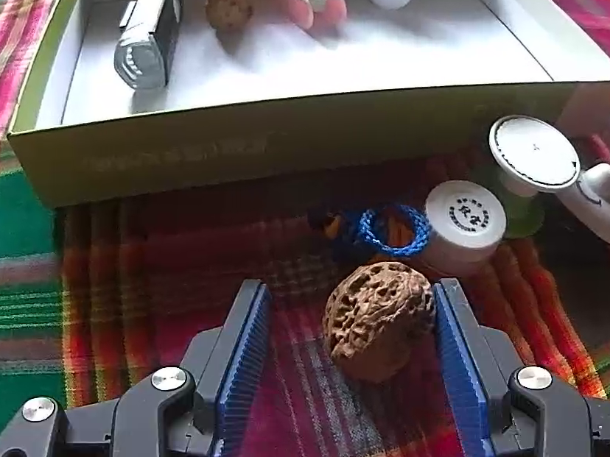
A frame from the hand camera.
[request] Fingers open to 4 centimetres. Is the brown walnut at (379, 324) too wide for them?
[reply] No
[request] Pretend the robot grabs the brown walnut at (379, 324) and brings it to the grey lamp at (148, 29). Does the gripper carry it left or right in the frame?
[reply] Left
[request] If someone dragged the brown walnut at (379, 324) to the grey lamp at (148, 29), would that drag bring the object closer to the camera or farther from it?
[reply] Farther
